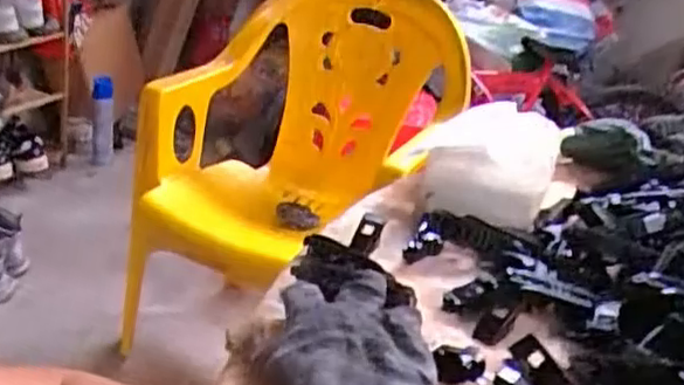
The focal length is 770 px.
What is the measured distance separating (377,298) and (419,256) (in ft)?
0.33

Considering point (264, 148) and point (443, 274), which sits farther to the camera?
point (264, 148)

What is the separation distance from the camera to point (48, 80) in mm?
2070

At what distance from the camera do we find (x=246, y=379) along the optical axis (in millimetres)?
419

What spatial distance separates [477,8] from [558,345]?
2.44m

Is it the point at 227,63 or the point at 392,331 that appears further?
the point at 227,63

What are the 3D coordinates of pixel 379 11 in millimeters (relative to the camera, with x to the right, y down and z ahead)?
(78, -385, 1647)

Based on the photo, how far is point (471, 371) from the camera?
0.43 m

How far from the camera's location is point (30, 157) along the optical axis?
79.61 inches

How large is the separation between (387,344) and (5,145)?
1849 mm

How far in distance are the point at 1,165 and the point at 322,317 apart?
1794mm

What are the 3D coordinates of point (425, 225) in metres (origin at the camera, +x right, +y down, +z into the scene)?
(0.060, 0.024, 0.572)

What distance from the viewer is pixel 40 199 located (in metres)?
1.96

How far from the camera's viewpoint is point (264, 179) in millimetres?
1610

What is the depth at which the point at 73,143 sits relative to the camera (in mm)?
2166

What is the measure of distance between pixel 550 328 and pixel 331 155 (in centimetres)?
124.6

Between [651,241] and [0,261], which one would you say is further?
[0,261]

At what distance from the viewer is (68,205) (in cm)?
195.9

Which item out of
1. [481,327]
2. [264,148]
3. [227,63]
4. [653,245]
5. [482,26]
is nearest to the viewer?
[481,327]

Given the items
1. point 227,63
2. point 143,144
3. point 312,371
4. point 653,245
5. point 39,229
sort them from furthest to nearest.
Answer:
point 39,229
point 227,63
point 143,144
point 653,245
point 312,371

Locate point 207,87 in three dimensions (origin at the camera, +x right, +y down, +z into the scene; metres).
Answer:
(-0.260, -0.203, 1.466)

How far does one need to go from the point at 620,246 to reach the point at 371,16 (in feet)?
3.90

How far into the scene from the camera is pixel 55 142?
84.39 inches
